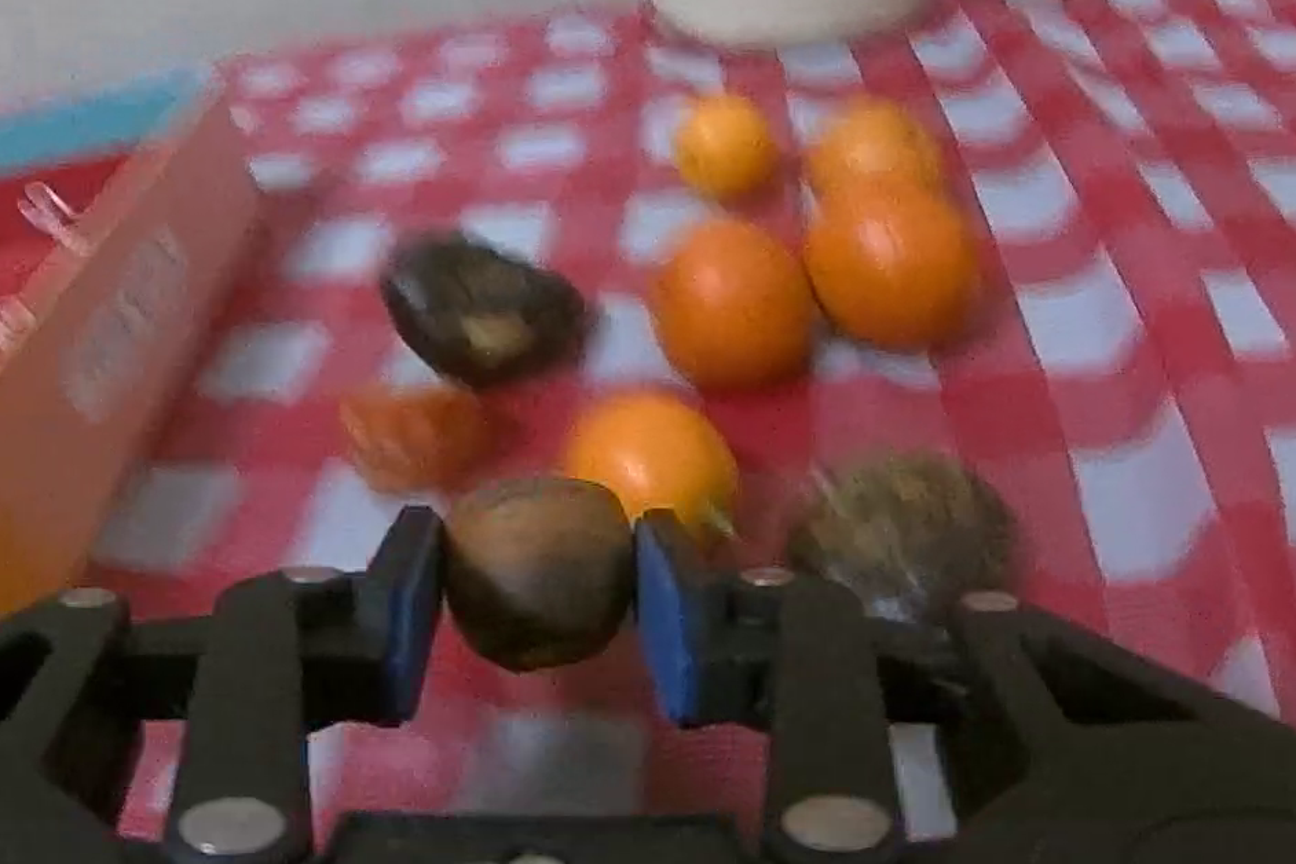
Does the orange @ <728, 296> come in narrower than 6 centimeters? Yes
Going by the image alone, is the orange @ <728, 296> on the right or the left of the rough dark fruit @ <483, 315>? Right
